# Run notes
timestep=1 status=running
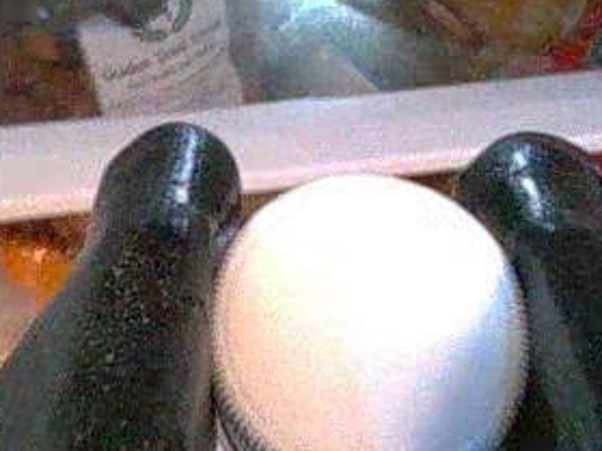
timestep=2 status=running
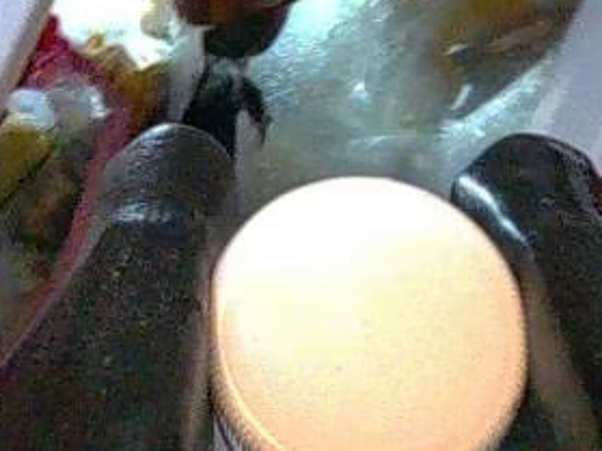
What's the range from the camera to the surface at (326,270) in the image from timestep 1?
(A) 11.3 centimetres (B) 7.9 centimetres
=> B
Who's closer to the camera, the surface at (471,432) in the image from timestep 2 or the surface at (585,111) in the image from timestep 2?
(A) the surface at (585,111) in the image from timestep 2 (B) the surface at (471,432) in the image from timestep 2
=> B
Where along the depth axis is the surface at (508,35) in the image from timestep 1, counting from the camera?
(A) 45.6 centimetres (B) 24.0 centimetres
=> A
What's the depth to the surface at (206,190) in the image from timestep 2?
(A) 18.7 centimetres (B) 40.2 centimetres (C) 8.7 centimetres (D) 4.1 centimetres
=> C
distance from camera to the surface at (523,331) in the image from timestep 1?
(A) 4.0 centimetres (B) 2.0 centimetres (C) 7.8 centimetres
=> C
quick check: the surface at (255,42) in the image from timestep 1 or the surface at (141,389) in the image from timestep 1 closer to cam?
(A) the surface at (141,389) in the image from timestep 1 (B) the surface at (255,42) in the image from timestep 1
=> A
